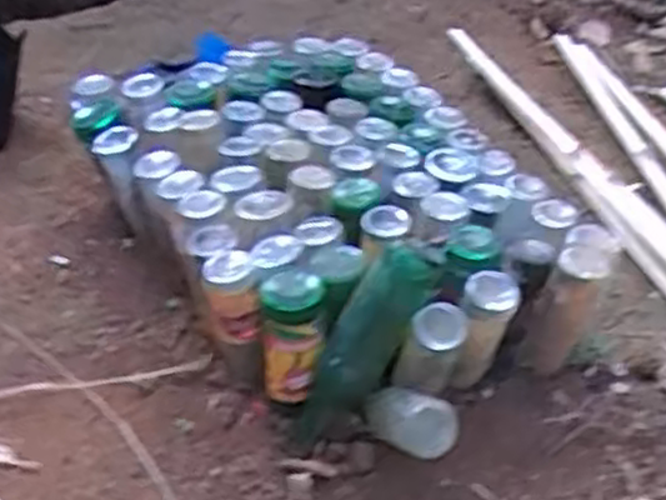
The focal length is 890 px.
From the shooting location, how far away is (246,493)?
101.1 centimetres

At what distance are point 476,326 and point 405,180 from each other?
24.1 cm

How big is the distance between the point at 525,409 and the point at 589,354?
152 millimetres

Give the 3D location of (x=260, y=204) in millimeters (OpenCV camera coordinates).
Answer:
(-91, -57, 1111)

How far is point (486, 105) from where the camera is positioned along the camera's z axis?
1.750 meters

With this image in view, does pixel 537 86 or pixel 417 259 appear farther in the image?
pixel 537 86

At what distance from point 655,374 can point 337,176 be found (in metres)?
0.502

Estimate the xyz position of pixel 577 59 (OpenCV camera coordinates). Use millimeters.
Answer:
(528, -410, 1882)

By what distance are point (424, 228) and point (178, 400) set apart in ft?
1.226

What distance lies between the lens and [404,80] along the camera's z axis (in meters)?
1.401

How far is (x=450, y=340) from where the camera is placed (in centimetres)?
98.2

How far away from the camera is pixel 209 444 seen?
41.95 inches

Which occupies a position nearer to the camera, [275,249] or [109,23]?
[275,249]

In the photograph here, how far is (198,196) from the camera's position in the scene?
1.111m

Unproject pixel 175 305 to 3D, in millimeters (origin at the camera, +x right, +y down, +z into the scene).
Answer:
(-213, 74, 1210)

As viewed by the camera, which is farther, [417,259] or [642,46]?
[642,46]

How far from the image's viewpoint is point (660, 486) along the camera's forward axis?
1068 millimetres

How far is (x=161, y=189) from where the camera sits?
3.808ft

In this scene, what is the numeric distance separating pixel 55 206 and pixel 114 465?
54.7 cm

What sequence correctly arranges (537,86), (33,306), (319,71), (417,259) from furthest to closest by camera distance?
1. (537,86)
2. (319,71)
3. (33,306)
4. (417,259)

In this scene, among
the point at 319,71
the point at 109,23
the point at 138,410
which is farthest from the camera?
the point at 109,23

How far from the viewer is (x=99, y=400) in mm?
1127

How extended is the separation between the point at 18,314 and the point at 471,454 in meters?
0.652
